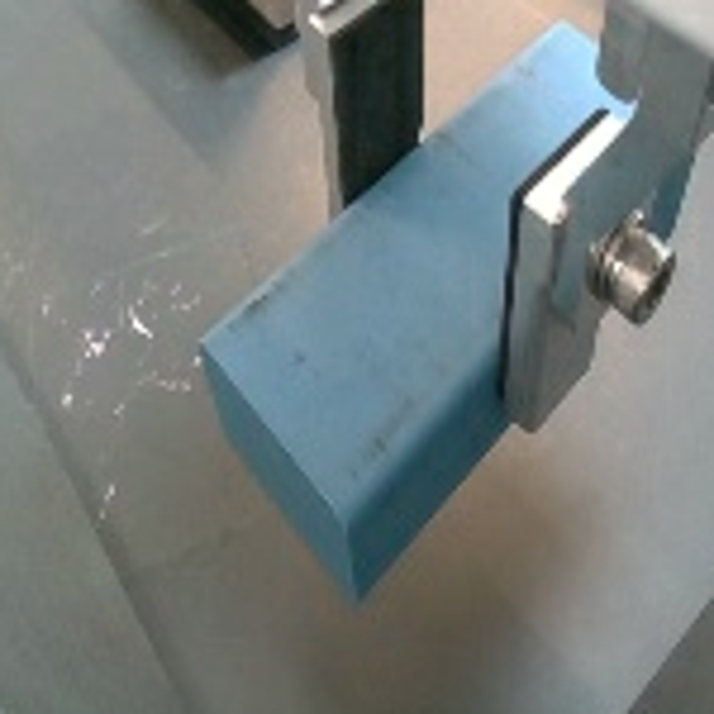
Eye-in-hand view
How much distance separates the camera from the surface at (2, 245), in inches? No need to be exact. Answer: about 11 inches
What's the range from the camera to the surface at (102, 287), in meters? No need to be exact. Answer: about 0.27 meters
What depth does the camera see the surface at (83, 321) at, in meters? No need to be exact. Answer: about 0.26 meters
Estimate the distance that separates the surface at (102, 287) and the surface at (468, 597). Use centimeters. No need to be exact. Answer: about 15 centimeters
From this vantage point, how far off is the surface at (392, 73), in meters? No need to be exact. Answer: about 0.15 meters
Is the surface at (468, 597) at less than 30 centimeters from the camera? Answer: yes
